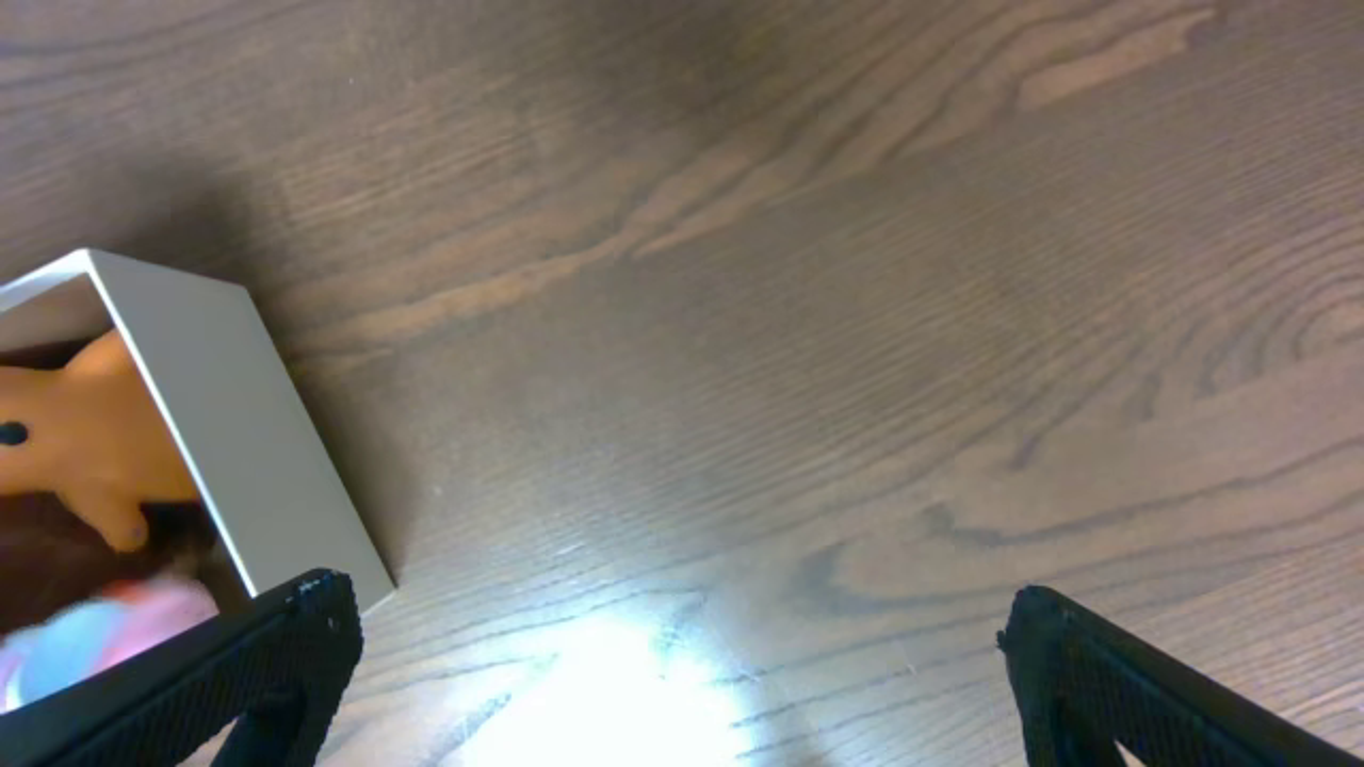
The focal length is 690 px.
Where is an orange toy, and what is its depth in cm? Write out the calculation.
Pixel: (88, 446)
Opposite edges: (42, 371), (126, 550)
Size in the image = √((126 − 42)² + (550 − 371)²) = 198 px
True size ≈ 8.7 cm
Distance from the camera = focal length × true size ÷ size in the image = 690 × 8.7 ÷ 198 = 30.3 cm
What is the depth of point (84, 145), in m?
0.374
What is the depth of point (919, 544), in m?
0.366
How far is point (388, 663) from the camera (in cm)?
36.4
